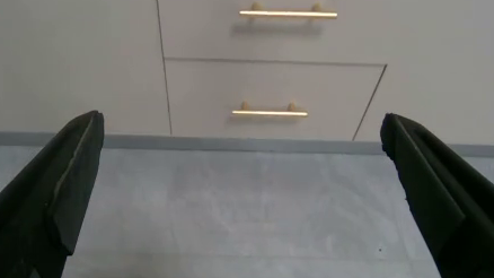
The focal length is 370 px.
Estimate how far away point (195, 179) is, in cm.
84.9
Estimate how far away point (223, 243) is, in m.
0.749
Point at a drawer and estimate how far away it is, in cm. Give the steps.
Position in the image: (328, 90)
Edges: (170, 98), (368, 102)
Size in pixels = sqrt((368 - 170)^2 + (102 - 98)^2) = 198 px
Actual size ≈ 38.7 cm
Distance = focal length * actual size / size in pixels = 370 * 38.7 / 198 = 72.3 cm
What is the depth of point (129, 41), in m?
0.623
